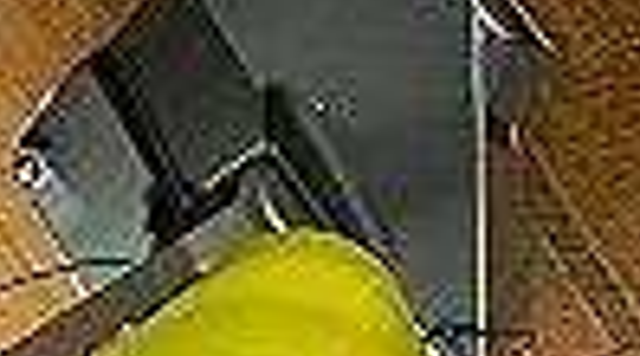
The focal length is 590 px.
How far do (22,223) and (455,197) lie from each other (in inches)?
42.87

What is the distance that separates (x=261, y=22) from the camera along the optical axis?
585 millimetres

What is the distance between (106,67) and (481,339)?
546 millimetres

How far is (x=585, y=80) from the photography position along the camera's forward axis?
2.448ft

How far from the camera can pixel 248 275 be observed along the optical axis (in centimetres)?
14.9

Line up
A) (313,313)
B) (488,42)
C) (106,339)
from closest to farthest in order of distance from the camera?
(313,313) → (106,339) → (488,42)

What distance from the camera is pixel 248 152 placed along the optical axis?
0.66m

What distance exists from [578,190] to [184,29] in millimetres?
560

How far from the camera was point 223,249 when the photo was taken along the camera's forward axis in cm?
49.5

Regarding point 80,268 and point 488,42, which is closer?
point 488,42

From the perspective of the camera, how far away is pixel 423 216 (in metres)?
0.55

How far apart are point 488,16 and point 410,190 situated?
0.558 feet

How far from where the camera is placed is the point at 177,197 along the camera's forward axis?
711 mm

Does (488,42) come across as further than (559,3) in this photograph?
No

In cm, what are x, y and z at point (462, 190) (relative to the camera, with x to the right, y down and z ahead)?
(12.9, 1.2, 52.6)

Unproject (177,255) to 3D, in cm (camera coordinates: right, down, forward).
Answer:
(-11.2, 6.2, 46.5)

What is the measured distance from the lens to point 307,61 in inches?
22.50

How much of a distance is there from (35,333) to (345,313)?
31.3 cm

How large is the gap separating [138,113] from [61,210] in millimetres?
193

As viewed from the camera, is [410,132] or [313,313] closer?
[313,313]

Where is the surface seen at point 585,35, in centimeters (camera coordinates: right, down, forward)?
(33.5, -18.0, 72.9)

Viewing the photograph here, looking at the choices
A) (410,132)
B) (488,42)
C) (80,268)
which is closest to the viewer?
(488,42)

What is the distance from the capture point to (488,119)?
0.53 metres
